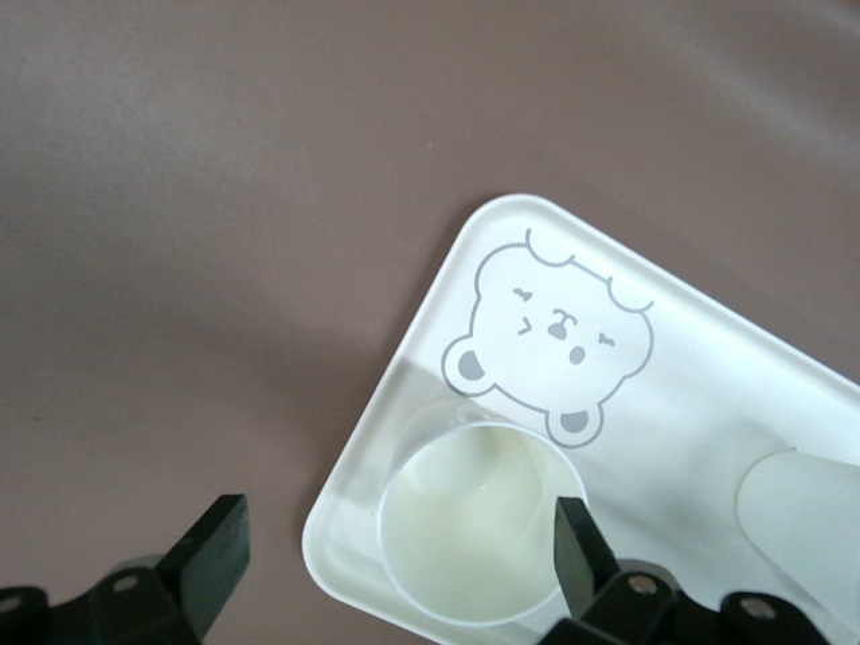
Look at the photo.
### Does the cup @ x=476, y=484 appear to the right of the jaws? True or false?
true

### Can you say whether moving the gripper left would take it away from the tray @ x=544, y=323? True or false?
true

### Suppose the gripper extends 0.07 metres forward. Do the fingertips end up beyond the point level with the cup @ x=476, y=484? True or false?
false

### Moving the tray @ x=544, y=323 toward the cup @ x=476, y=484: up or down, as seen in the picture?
down

